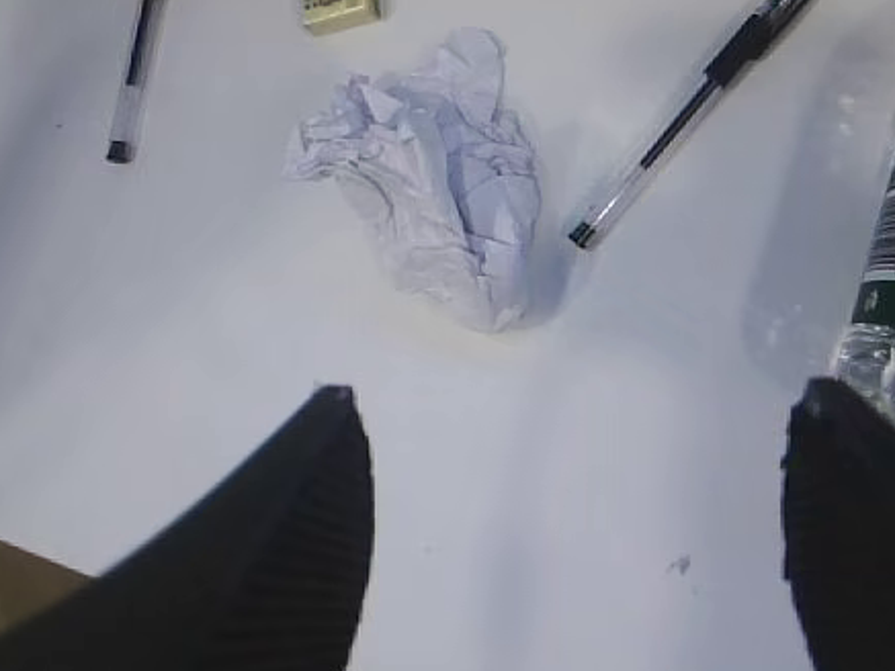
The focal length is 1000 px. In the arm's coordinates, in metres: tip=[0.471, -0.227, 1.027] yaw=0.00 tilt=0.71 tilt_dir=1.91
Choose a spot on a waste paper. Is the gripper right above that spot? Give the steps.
Waste paper: pixel (433, 179)
Where the gripper would land: (752, 432)
Offset right in the picture ≈ -0.101 m
Offset up in the picture ≈ 0.086 m
Picture right, in the arm's axes = (cos(yaw), sin(yaw)) = (cos(0.00), sin(0.00)) = (1.000, 0.000)
Picture up, in the arm's axes = (-sin(yaw), cos(yaw)) = (0.000, 1.000)
Move = offset right × picture right + offset up × picture up = -0.101 × (1.000, 0.000) + 0.086 × (0.000, 1.000) = (-0.101, 0.086) m
Goal = tip + move = (0.471, -0.227) + (-0.101, 0.086) = (0.370, -0.141) m
Distance to move = √((-0.101)² + 0.086²) = 0.133 m
Lined up (within 0.02 m)? 0.133 ≥ 0.02, so no
